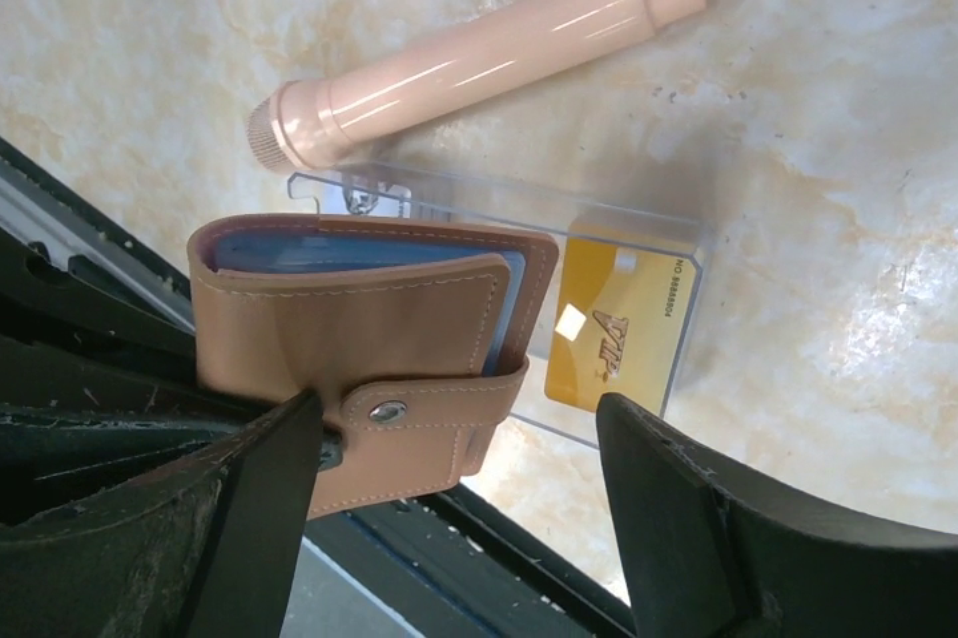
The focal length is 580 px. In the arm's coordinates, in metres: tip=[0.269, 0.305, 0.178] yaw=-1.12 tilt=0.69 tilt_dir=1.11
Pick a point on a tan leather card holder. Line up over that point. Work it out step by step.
Tan leather card holder: at (373, 335)
Spot straight below the gripper: (468, 393)
Gap right in the image: about -0.013 m
Gap up in the image: about 0.022 m
Image right, in the arm's axes = (cos(yaw), sin(yaw)) = (cos(-1.12), sin(-1.12)) = (0.436, -0.900)
Image up, in the arm's axes = (-sin(yaw), cos(yaw)) = (0.900, 0.436)
Move = gap right * image right + gap up * image up = -0.013 * (0.436, -0.900) + 0.022 * (0.900, 0.436) = (0.014, 0.021) m
Goal = tip + move = (0.269, 0.305) + (0.014, 0.021) = (0.283, 0.326) m
Distance to move = sqrt(0.014^2 + 0.021^2) = 0.025 m
Lined up before moving (within 0.02 m)? 0.025 >= 0.02, so no
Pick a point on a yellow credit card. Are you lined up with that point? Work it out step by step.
Yellow credit card: at (624, 285)
Spot straight below the gripper: (468, 393)
Gap right in the image: about 0.016 m
Gap up in the image: about 0.005 m
Image right, in the arm's axes = (cos(yaw), sin(yaw)) = (cos(-1.12), sin(-1.12)) = (0.436, -0.900)
Image up, in the arm's axes = (-sin(yaw), cos(yaw)) = (0.900, 0.436)
Move = gap right * image right + gap up * image up = 0.016 * (0.436, -0.900) + 0.005 * (0.900, 0.436) = (0.011, -0.012) m
Goal = tip + move = (0.269, 0.305) + (0.011, -0.012) = (0.280, 0.293) m
Distance to move = sqrt(0.011^2 + (-0.012)^2) = 0.016 m
Lined up (within 0.02 m)? 0.016 < 0.02, so yes
